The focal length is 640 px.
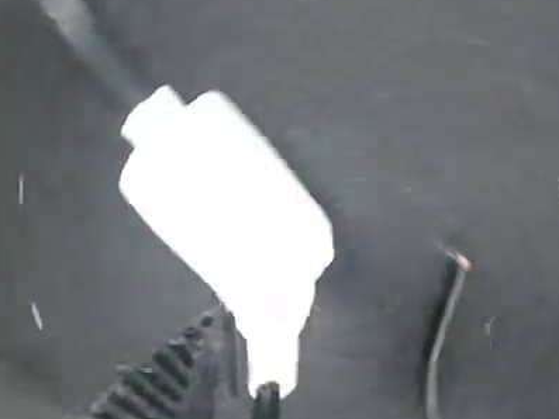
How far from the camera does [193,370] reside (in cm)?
10.6

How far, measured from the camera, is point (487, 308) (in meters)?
0.180

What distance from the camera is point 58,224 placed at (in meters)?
0.170

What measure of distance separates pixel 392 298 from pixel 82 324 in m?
0.089

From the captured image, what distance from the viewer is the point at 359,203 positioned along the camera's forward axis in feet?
0.548

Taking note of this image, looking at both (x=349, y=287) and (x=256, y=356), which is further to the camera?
(x=349, y=287)

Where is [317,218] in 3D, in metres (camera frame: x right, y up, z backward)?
(0.010, -0.002, -0.164)

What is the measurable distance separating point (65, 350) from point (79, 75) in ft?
0.267

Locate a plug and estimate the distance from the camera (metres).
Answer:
[224,213], 0.155 metres

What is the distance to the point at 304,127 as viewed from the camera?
0.159 m

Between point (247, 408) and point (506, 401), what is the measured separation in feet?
0.260

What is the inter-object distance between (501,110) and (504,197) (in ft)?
0.077

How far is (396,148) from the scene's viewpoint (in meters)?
0.161

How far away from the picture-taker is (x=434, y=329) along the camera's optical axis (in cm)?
18.3

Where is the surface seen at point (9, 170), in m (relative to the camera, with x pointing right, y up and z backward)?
(-0.069, 0.010, -0.164)

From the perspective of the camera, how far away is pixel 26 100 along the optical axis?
0.157 m

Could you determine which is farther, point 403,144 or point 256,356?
point 403,144
